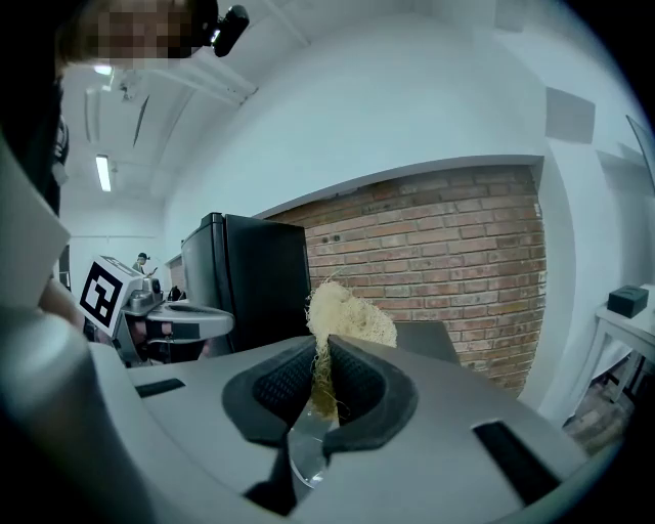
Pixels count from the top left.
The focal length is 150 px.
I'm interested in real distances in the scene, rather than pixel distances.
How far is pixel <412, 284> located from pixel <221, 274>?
Straight line: 73.3 cm.
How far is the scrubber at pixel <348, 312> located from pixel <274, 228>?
Straight line: 46.9 cm.
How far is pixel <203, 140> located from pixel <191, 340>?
Straight line: 283.5 cm.
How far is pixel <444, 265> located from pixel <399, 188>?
Straight line: 40.9 cm.
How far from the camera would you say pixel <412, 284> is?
It's roughly 64.7 cm from the lens.
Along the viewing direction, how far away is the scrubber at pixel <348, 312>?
Somewhere near 9.8 cm.
